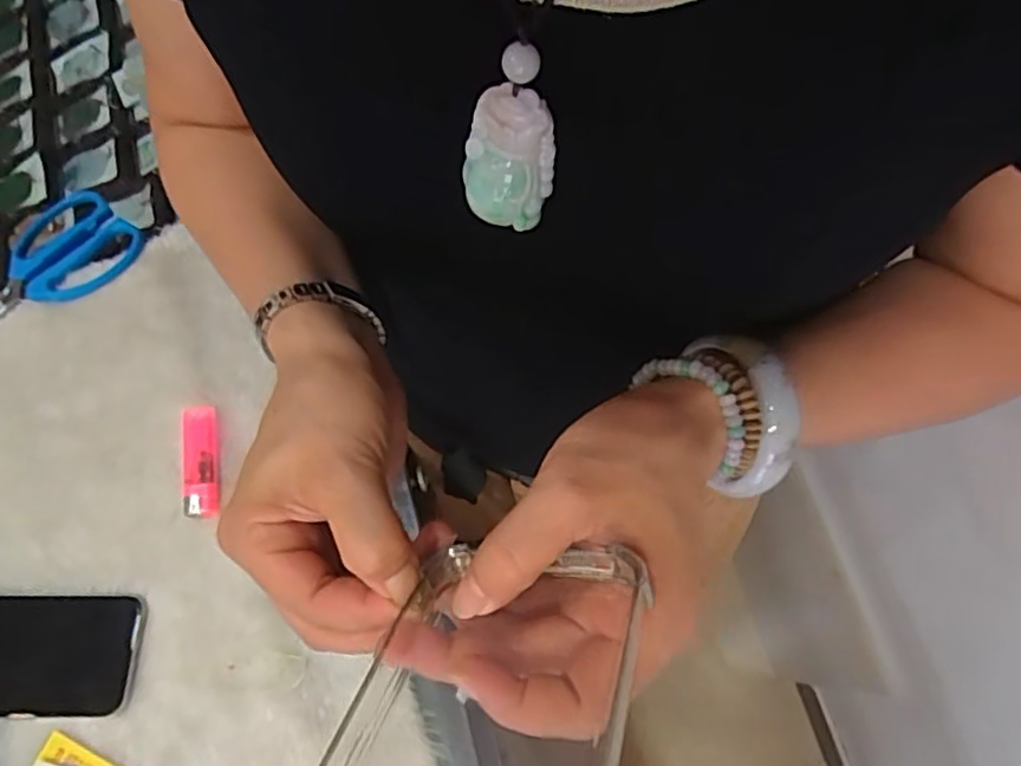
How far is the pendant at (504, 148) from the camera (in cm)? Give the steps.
Endpoints: (519, 40), (503, 227)
Real size ≈ 6.0 cm
Size in the image = √((519 - 503)² + (227 - 40)²) = 188 px
Focal length ≈ 690 px
Distance from the camera = focal length × real size / size in the image = 690 × 6.0 / 188 = 22.0 cm
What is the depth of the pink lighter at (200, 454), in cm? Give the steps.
Endpoints: (201, 404), (201, 518)
Real size ≈ 8.2 cm
Size in the image = 518 - 404 = 114 px
Distance from the camera = focal length × real size / size in the image = 690 × 8.2 / 114 = 49.6 cm
